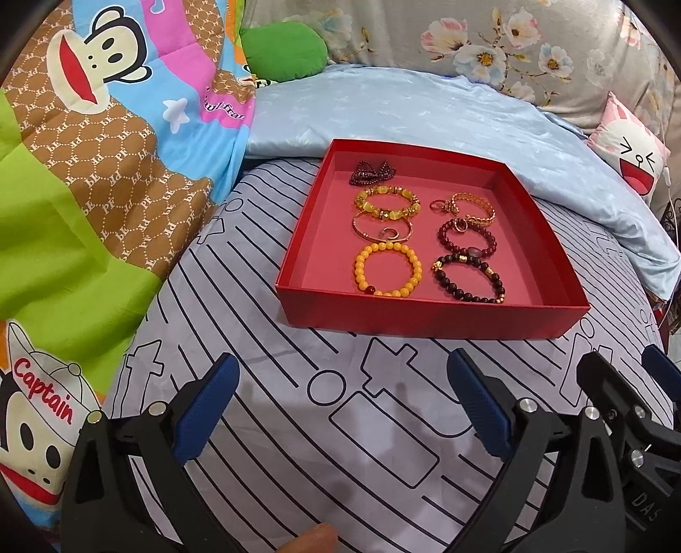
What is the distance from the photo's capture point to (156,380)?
0.157 m

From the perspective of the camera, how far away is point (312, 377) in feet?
0.553

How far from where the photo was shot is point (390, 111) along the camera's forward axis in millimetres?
423

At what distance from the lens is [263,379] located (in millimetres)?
166

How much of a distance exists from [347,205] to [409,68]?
0.929 meters

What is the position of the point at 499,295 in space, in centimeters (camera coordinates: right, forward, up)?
(14.0, 20.1, -1.7)

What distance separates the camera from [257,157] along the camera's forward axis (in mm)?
359

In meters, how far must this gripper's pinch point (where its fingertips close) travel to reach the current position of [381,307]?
0.040

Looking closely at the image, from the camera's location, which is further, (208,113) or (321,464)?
(208,113)

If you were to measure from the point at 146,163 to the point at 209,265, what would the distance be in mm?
168

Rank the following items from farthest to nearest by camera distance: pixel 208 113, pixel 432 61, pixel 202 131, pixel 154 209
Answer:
pixel 432 61, pixel 208 113, pixel 202 131, pixel 154 209

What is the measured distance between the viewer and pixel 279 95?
1.696 feet

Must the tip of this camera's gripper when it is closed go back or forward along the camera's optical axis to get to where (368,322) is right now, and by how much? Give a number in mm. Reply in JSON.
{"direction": "forward", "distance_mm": 44}

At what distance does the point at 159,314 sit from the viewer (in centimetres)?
19.4

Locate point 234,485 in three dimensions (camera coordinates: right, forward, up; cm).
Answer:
(-6.8, 11.7, -13.4)

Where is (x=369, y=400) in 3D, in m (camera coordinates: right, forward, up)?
(0.019, 0.158, -0.082)

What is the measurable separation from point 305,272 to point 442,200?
0.185 m

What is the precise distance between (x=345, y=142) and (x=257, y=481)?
0.358 m

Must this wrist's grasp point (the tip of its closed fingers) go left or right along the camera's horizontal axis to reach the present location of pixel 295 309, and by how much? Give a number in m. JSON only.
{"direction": "left", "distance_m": 0.030}

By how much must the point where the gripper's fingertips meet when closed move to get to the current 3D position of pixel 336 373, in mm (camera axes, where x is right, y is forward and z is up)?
(-3, 40, -32)

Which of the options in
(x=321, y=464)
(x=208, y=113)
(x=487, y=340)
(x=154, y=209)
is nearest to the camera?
(x=321, y=464)

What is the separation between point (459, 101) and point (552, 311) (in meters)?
0.708

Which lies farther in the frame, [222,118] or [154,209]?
[222,118]

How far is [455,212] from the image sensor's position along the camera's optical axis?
27.5 centimetres

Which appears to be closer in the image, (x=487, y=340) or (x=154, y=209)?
(x=487, y=340)

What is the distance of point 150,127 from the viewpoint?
0.730 ft

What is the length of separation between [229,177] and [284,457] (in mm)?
340
